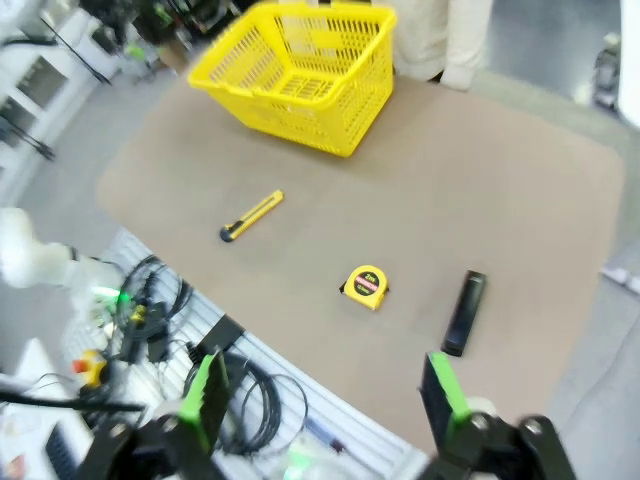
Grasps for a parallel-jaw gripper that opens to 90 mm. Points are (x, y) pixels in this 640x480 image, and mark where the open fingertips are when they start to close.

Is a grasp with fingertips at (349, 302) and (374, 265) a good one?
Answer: Yes

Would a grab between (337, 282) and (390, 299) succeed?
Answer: Yes

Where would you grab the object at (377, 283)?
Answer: [[353, 307], [377, 265]]

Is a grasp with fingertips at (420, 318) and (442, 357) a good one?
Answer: No

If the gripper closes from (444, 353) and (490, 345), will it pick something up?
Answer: No

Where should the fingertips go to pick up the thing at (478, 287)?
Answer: [[448, 309], [481, 320]]

